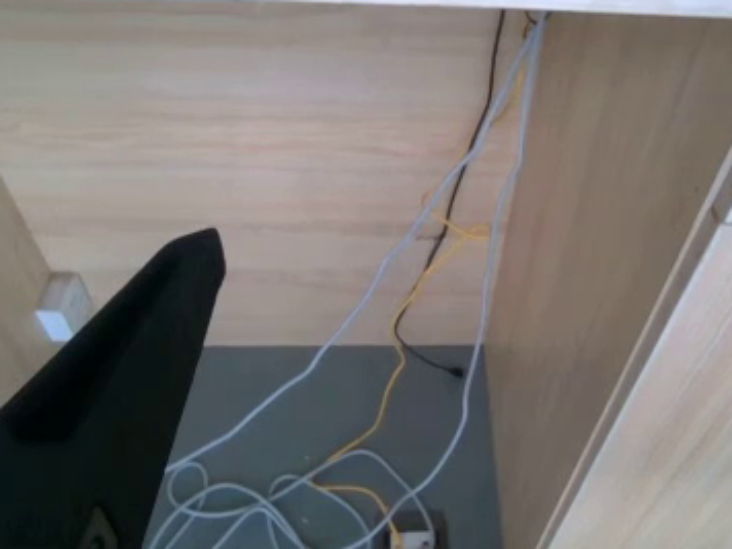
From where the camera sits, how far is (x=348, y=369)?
1.291m

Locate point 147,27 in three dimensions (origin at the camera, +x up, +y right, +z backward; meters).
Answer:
(0.302, -0.263, -0.874)

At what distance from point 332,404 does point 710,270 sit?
3.011ft

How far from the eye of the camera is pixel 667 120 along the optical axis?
1.503ft

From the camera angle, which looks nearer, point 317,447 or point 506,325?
point 506,325

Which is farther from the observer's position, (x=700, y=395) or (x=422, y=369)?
(x=422, y=369)

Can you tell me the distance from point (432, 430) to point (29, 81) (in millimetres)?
810

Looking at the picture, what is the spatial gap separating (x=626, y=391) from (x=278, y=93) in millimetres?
612

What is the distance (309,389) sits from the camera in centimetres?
127.4

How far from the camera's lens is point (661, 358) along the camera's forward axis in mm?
485

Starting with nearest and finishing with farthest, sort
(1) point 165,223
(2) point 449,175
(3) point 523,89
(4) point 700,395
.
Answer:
(4) point 700,395, (3) point 523,89, (2) point 449,175, (1) point 165,223

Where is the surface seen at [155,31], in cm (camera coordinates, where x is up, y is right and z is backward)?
(29.8, -25.4, -87.8)

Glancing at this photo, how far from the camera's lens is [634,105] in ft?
1.717

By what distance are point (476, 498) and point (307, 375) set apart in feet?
1.253

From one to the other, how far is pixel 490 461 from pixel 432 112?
604 millimetres

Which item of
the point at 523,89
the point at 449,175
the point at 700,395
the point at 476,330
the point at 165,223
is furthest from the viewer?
the point at 476,330

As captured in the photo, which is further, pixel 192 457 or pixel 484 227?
pixel 192 457

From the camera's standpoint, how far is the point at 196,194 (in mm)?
1066

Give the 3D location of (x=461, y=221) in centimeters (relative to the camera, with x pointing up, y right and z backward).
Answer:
(8.3, 15.6, -106.8)

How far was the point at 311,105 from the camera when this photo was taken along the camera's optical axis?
938 millimetres

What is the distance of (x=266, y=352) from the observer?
1.330 metres

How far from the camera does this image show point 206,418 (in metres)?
1.257

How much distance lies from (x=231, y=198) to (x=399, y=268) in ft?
0.971
